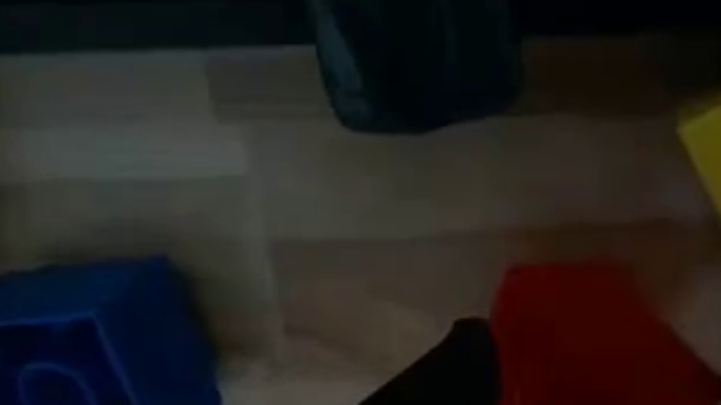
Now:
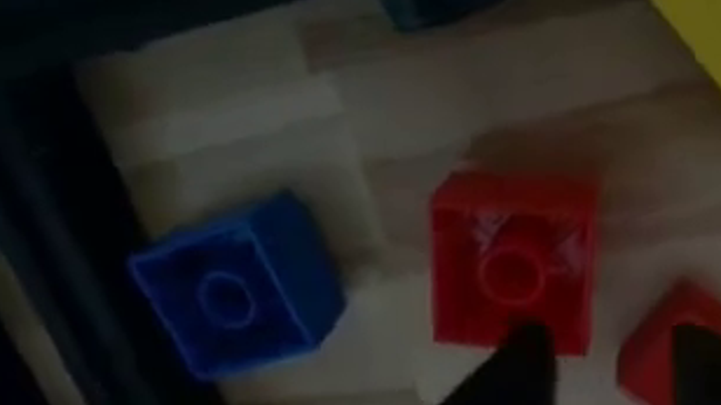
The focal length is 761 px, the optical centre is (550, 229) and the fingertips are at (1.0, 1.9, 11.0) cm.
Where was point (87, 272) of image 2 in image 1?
out of view
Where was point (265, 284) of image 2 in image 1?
[111, 385]
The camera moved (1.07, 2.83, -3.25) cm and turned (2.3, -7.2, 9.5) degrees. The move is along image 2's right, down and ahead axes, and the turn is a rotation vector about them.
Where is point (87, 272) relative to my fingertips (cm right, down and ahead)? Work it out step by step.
Match in image 1: out of view, so can't triangulate
Estimated depth ≈ 16.5 cm
Right of the camera ≈ -10.2 cm
Down from the camera ≈ 1.0 cm
Offset = (right, down, depth) − fingertips = (-10.2, 1.0, 16.5) − (1.0, 1.9, 11.0) = (-11.2, -0.9, 5.5) cm
Would closing now pinch that exact spot? no
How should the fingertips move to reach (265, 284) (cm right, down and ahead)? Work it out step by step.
Match in image 1: (111, 385)
Lens distortion: small
Corrected for the turn = (111, 385) rotated by (-2.3, 7.2, -9.5) degrees = (258, 466)
Parallax in y = 466 − 284 = 182 px
Pixels from centre = 466 − 229 = 237 px
Depth = (focal length × move down − pixels from centre × move ahead) / parallax = (761 × 2.83 − 237 × (-3.25)) / 182 = (2153.63 − (-770.25)) / 182 = 2923.88 / 182 = 16.1 cm
Right of the camera = (x − centre x) × depth / focal length = (265 − 550) × 16.1 / 761 = -6.0 cm
Down from the camera = (y − centre y) × depth / focal length = (284 − 229) × 16.1 / 761 = 1.2 cm
Offset = (right, down, depth) − fingertips = (-6.0, 1.2, 16.1) − (1.0, 1.9, 11.0) = (-7.0, -0.7, 5.1) cm
Would closing now pinch that exact spot? no
